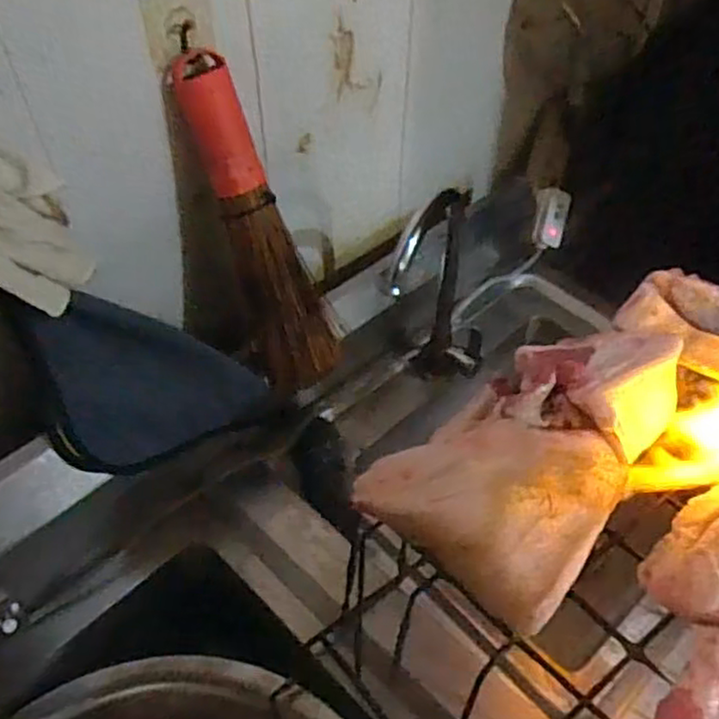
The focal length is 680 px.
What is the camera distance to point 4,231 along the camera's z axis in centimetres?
48.1

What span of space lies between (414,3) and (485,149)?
0.288 metres

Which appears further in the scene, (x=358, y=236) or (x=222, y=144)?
(x=358, y=236)

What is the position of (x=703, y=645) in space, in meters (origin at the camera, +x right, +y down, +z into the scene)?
(0.156, 0.130, 0.308)

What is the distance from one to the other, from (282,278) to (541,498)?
34.3 cm

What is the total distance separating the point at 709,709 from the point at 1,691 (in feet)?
1.781

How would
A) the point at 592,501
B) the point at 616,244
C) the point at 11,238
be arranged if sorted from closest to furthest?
the point at 592,501 → the point at 11,238 → the point at 616,244

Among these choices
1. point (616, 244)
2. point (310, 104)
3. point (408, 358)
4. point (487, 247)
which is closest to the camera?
point (310, 104)

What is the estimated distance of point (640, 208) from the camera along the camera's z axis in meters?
1.329

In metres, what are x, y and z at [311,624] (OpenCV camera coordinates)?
(-0.041, 0.229, 0.585)

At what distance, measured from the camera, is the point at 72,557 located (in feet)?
1.913

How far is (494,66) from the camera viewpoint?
0.854 meters

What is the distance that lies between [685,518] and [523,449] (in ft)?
0.310

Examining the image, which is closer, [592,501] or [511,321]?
[592,501]

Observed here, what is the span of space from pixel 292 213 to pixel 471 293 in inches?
11.15

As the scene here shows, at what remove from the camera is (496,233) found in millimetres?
931

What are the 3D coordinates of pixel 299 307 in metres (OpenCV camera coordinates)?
(-0.057, -0.050, 0.646)

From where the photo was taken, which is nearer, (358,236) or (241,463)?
(241,463)

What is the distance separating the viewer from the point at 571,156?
3.307 ft

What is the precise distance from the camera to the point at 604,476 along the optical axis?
1.315 feet

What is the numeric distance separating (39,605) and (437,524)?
39.1cm

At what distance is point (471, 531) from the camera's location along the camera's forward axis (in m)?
0.353

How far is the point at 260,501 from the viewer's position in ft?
2.274
